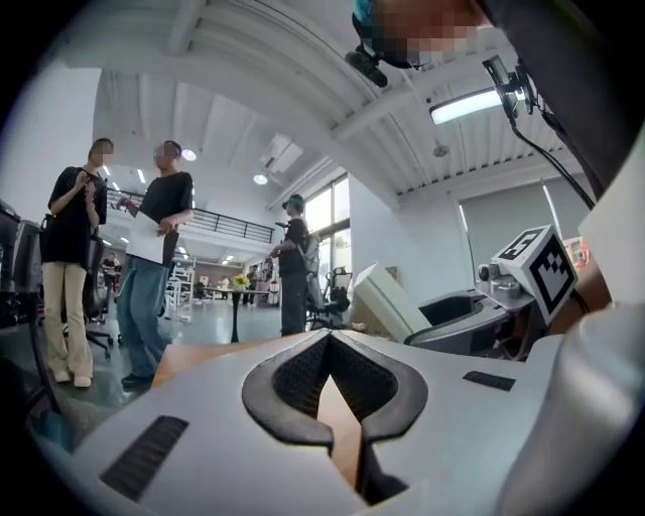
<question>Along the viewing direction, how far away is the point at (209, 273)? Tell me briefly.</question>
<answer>About 19.7 feet.</answer>
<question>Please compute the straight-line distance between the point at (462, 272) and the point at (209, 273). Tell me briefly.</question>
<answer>Around 28.3 feet, point to point.</answer>
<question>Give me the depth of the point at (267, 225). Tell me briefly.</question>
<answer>21.4 feet.</answer>
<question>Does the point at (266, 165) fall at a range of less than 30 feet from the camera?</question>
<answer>yes</answer>
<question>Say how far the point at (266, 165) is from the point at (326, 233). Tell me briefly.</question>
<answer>Just about 9.8 feet.</answer>
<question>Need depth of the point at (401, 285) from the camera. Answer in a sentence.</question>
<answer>The point at (401, 285) sits about 9.0 feet away.</answer>
